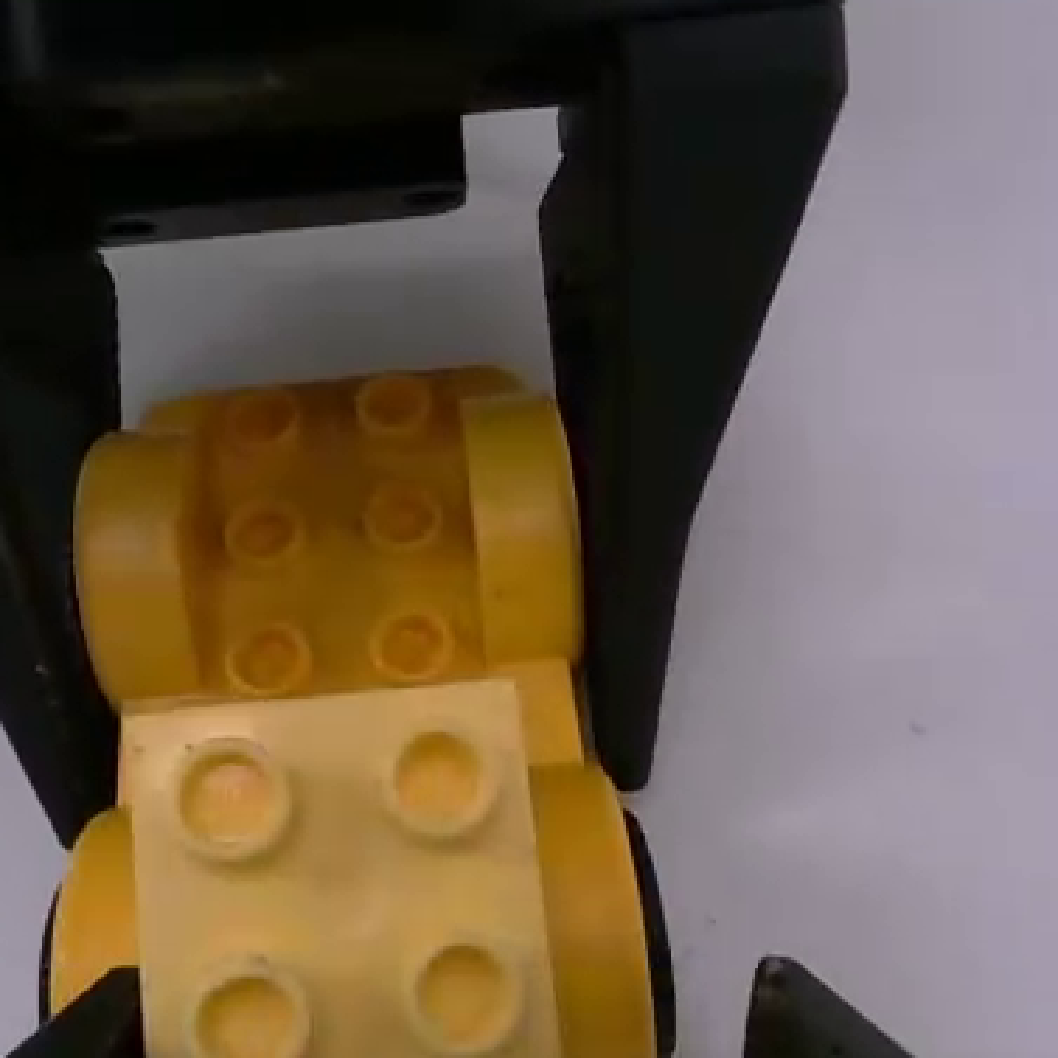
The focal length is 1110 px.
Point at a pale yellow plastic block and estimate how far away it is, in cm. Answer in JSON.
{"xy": [352, 1028], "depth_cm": 8.8}
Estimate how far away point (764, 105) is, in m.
0.091
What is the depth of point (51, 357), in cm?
12.4
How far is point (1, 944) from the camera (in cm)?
13.2
